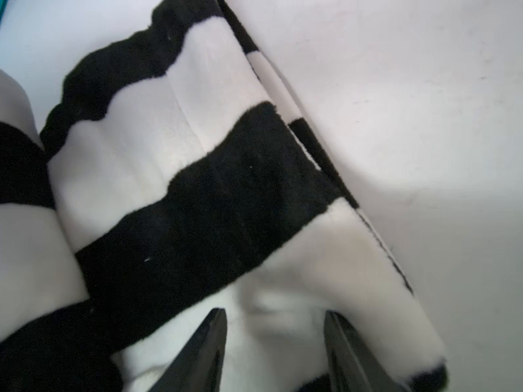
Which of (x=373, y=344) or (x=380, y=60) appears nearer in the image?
(x=373, y=344)

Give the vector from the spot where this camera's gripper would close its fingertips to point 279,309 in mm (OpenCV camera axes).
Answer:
(3, 0, 10)

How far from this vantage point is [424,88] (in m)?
0.110

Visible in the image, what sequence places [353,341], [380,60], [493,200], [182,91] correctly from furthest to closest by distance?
[182,91], [380,60], [493,200], [353,341]

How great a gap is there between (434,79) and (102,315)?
226 mm

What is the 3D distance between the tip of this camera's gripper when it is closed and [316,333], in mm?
21

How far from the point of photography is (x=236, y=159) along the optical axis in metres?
0.122

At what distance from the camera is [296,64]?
0.138 m

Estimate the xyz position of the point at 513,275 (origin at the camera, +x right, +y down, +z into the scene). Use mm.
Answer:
(106, 31, 87)

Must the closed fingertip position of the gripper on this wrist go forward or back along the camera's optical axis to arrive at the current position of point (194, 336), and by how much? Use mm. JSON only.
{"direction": "back", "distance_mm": 19}

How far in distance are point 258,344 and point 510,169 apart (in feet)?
0.451

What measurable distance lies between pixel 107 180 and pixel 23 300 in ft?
0.229

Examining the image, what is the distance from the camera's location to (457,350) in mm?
90

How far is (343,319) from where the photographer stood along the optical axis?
0.083 m

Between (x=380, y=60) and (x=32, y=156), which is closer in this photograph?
(x=380, y=60)

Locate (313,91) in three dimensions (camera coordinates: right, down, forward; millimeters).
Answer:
(32, -59, 131)

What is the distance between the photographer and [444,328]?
0.092m

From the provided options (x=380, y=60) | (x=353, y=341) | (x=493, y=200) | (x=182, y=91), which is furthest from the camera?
(x=182, y=91)

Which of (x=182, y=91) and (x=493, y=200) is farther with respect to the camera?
(x=182, y=91)

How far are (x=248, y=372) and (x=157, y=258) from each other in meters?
0.076

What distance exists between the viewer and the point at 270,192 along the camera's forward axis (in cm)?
11.1

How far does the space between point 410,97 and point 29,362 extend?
8.48 inches

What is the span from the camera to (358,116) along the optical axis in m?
0.120

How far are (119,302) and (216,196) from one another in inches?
3.35

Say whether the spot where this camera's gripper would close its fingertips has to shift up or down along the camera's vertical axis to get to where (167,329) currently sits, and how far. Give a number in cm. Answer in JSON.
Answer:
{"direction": "down", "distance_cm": 2.0}

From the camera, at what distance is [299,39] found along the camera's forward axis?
14.1 centimetres

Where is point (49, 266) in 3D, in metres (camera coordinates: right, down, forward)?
(-0.117, 0.036, 0.128)
